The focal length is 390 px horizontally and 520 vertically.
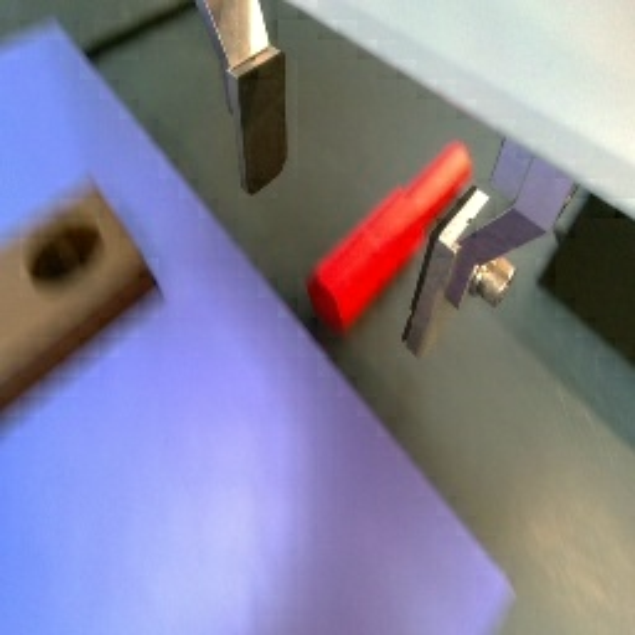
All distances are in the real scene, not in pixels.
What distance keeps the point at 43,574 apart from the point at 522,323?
179mm

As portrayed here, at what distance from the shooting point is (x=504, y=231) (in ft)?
0.310

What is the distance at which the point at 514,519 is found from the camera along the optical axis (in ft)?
0.446

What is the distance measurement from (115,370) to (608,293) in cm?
18.3

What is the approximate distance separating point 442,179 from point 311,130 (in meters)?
0.082

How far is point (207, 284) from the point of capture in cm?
11.1

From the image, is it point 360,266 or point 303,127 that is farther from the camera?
point 303,127

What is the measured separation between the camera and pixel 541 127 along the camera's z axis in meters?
0.062

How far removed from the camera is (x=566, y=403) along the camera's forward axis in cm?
15.6

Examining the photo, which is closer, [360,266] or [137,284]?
[137,284]

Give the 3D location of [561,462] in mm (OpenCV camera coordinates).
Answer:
(95, 40, 145)

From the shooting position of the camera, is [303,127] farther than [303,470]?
Yes

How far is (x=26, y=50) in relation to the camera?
16.2 centimetres

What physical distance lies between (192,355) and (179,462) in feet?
0.070

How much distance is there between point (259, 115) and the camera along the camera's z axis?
15.3cm

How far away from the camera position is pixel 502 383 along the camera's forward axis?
15.9 centimetres

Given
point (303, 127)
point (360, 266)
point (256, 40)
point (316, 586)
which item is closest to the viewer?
point (316, 586)

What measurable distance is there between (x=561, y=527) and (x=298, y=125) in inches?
7.65

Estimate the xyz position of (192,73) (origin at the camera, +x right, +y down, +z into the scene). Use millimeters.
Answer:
(-77, -121, 252)

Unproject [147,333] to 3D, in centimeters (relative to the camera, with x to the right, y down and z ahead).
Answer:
(-4.4, 0.3, 10.4)

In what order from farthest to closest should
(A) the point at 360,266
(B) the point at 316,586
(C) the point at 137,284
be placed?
(A) the point at 360,266
(C) the point at 137,284
(B) the point at 316,586

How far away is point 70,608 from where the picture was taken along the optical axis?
0.077 meters

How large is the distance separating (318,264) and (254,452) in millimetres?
104
